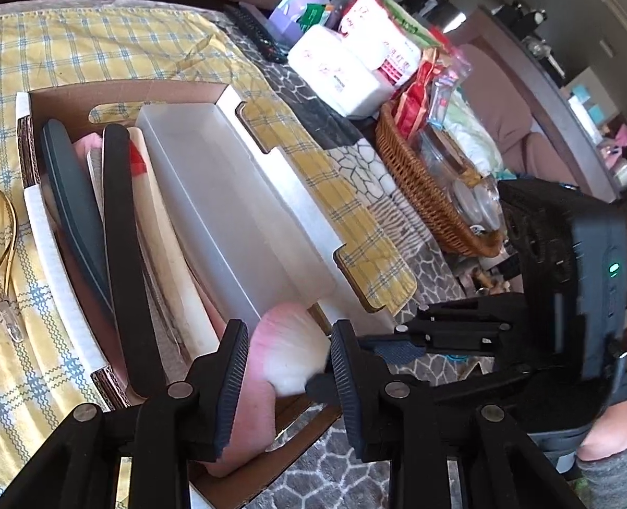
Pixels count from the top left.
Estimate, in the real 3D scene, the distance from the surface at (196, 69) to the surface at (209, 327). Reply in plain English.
About 31.2 cm, straight-line.
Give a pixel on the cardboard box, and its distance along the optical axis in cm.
(31, 205), 9.9 cm
